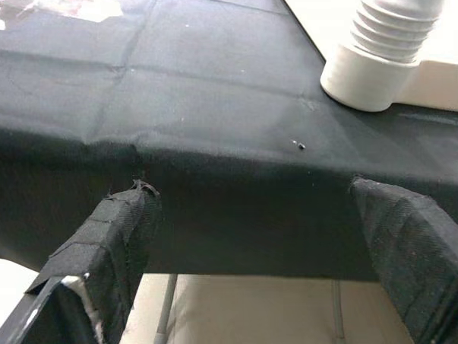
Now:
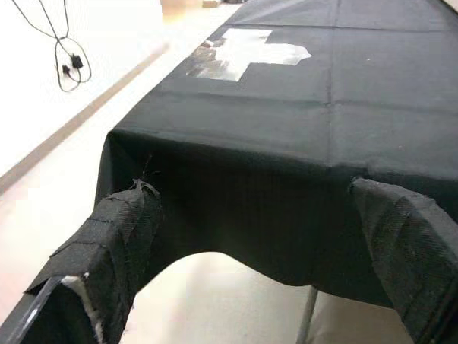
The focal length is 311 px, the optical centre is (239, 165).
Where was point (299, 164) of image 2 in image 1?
[47, 140]
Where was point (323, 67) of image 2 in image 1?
[132, 28]
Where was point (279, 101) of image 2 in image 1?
[54, 61]
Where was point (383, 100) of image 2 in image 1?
[186, 68]
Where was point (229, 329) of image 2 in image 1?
hidden
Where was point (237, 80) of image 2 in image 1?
[5, 29]
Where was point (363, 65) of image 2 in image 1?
[178, 31]
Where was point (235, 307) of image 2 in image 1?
hidden
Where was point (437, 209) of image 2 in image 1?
on the gripper
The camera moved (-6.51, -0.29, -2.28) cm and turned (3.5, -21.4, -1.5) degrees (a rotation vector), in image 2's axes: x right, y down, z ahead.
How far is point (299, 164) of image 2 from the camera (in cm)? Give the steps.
Same point in image 1: (47, 140)
Lens distortion: small
Without the rotation = (47, 140) rotated by (-3.5, 21.4, 1.5) degrees = (183, 158)
Shift in x = 183 - 299 = -116 px
Pixels from centre = 183 - 239 = -56 px
Depth = (focal length · move right - pixels from centre · move ahead) / shift = (311 · (-6.51) - (-56) · (-2.28)) / (-116) = (-2024.61 - 127.68) / (-116) = -2152.29 / (-116) = 18.6 cm
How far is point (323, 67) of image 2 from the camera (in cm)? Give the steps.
Same point in image 1: (132, 28)
Lens distortion: small
Without the rotation = (132, 28) rotated by (-3.5, 21.4, 1.5) degrees = (256, 55)
Shift in x = 256 - 323 = -67 px
Pixels from centre = 256 - 239 = 17 px
Depth = (focal length · move right - pixels from centre · move ahead) / shift = (311 · (-6.51) - 17 · (-2.28)) / (-67) = (-2024.61 - (-38.76)) / (-67) = -1985.85 / (-67) = 29.6 cm
